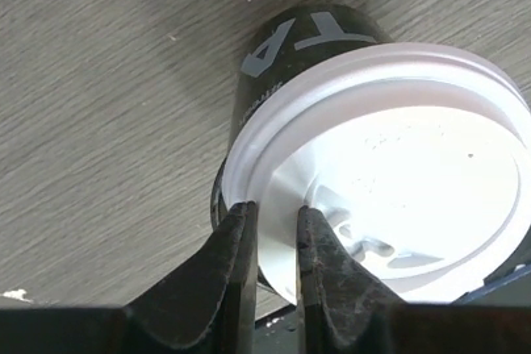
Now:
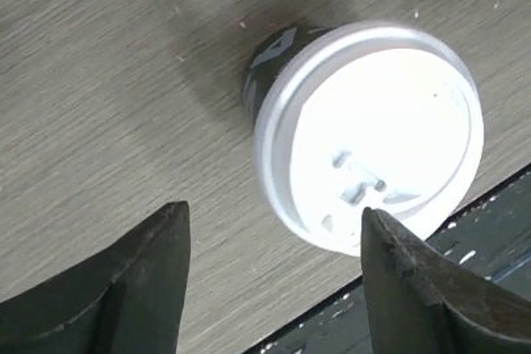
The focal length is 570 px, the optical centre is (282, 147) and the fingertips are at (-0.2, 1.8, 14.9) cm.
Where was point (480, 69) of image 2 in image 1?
out of view
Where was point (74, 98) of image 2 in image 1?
[49, 81]
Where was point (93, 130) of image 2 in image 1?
[75, 115]
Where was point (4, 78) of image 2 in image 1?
out of view
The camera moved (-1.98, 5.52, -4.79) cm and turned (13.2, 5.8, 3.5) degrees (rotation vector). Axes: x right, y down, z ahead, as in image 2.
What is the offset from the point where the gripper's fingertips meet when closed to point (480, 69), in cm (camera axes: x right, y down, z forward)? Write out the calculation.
Same point in image 1: out of view, so can't triangulate
Depth by eye ≈ 32.8 cm
Right of the camera = (x - centre x) · depth / focal length = (480 - 282) · 32.8 / 570 = 11.4 cm
Down from the camera = (y - centre y) · depth / focal length = (69 - 147) · 32.8 / 570 = -4.5 cm
Offset = (right, down, depth) - fingertips = (11.4, -4.5, 32.8) - (-0.2, 1.8, 14.9) = (11.6, -6.3, 17.9) cm
Between the fingers? no
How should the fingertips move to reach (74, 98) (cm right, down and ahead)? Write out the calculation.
Same point in image 1: (49, 81)
Lens distortion: small
Corrected for the turn = (49, 81) rotated by (-13.2, -5.8, -3.5) degrees = (-22, 230)
Parallax in y = 230 - 98 = 132 px
Pixels from centre = 230 - 147 = 83 px
Depth = (focal length · move down - pixels from centre · move ahead) / parallax = (570 · 5.52 - 83 · (-4.79)) / 132 = (3146.4 - (-397.57)) / 132 = 3543.97 / 132 = 26.8 cm
Right of the camera = (x - centre x) · depth / focal length = (74 - 282) · 26.8 / 570 = -9.8 cm
Down from the camera = (y - centre y) · depth / focal length = (98 - 147) · 26.8 / 570 = -2.3 cm
Offset = (right, down, depth) - fingertips = (-9.8, -2.3, 26.8) - (-0.2, 1.8, 14.9) = (-9.6, -4.1, 11.9) cm
Between the fingers? no
